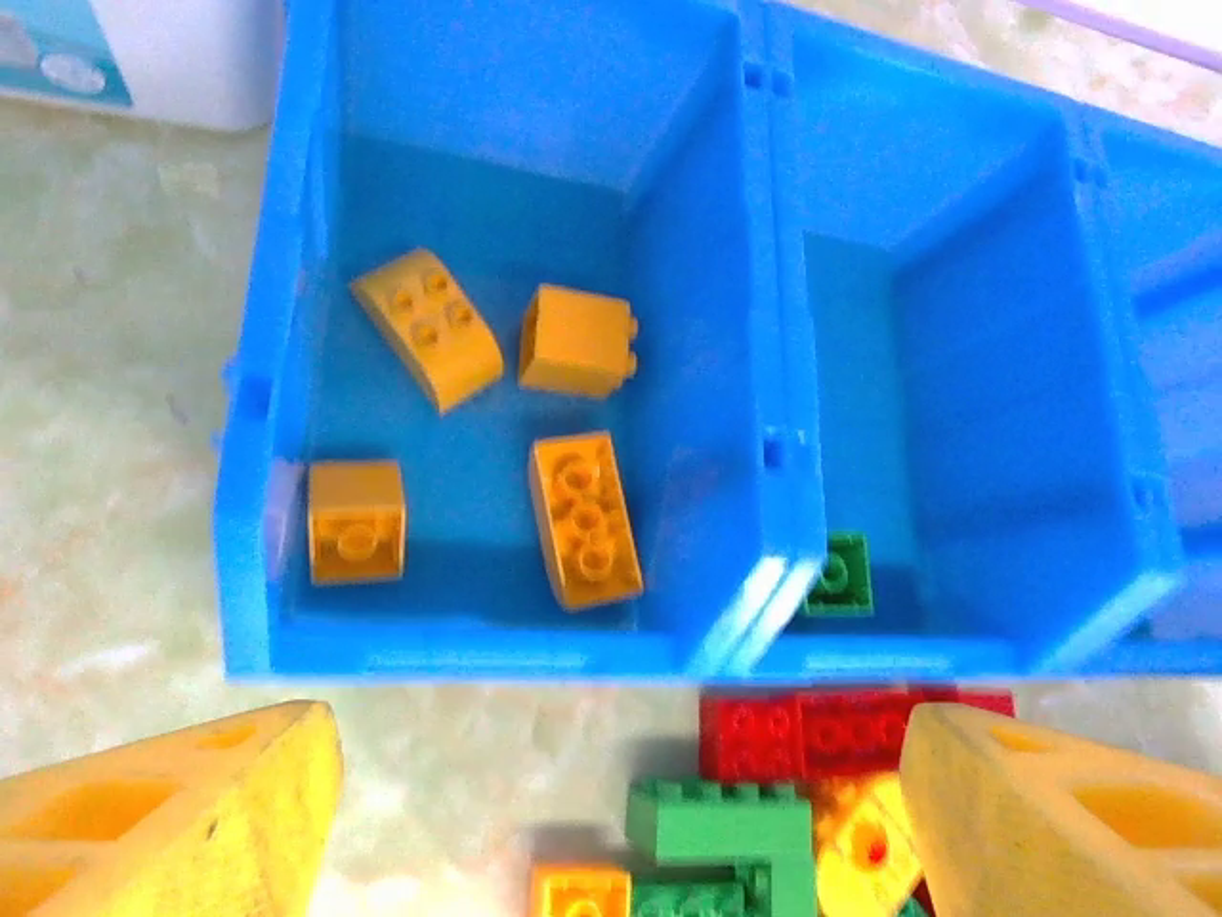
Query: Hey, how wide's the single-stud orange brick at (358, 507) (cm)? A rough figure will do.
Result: 3 cm
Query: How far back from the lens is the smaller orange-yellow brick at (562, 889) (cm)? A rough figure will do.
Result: 26 cm
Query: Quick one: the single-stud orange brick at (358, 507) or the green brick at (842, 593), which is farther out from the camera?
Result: the green brick
